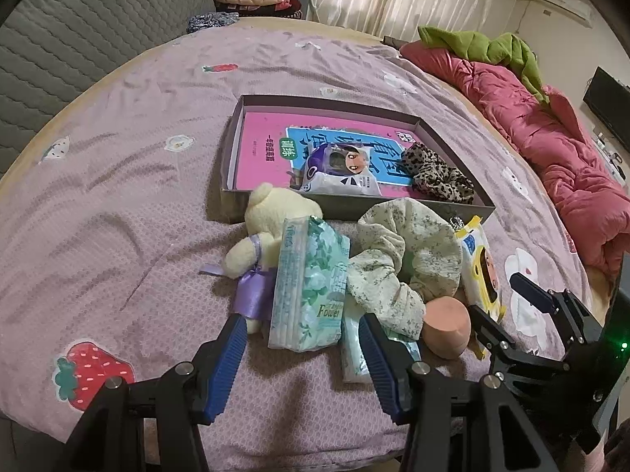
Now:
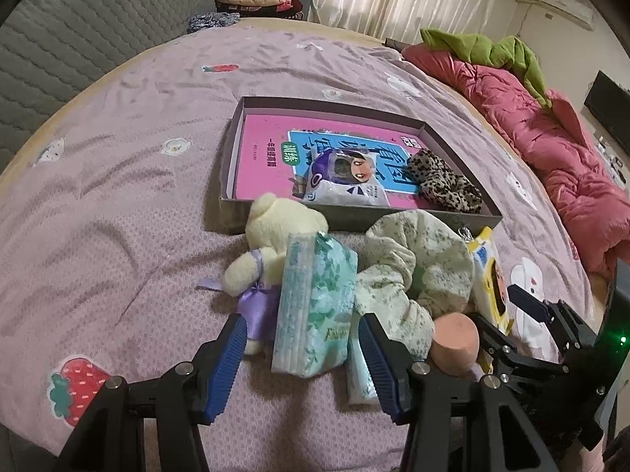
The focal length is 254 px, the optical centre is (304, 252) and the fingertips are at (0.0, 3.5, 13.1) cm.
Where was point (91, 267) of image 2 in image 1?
[97, 256]
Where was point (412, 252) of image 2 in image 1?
[401, 237]
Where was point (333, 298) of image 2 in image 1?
[325, 276]
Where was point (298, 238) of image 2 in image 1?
[293, 222]
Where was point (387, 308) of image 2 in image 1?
[378, 289]
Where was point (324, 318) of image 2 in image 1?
[317, 295]
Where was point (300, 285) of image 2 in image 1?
[295, 264]
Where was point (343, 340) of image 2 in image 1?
[337, 319]
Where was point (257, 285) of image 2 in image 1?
[255, 268]
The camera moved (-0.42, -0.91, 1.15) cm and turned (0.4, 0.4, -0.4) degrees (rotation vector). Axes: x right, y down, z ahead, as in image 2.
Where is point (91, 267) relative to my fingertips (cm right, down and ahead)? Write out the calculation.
Match in image 1: (97, 256)
Lens distortion: too large to triangulate
Estimated depth ≈ 14.8 cm
Right of the camera ≈ -16.9 cm
Down from the camera ≈ 1.2 cm
From the fingertips = (right, down, depth) − fingertips = (-16.9, 1.2, 14.8) − (0.0, 3.5, 13.1) = (-16.9, -2.3, 1.7) cm
Between the fingers? no
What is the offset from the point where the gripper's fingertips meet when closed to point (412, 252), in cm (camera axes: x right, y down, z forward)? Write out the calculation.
Match in image 1: (401, 237)
Lens distortion: small
Without the rotation = (401, 237) rotated by (-0.4, -0.4, 0.4) degrees = (399, 239)
Parallax in x = 399 − 412 = -13 px
Pixels from centre = 399 − 304 = 95 px
Depth = (focal length × move right − pixels from centre × move ahead) / parallax = (254 × (-0.42) − 95 × 1.15) / (-13) = (-106.68 − 109.25) / (-13) = -215.93 / (-13) = 16.6 cm
Right of the camera ≈ 7.5 cm
Down from the camera ≈ 0.0 cm
From the fingertips = (right, down, depth) − fingertips = (7.5, 0.0, 16.6) − (0.0, 3.5, 13.1) = (7.5, -3.5, 3.5) cm
Between the fingers? no
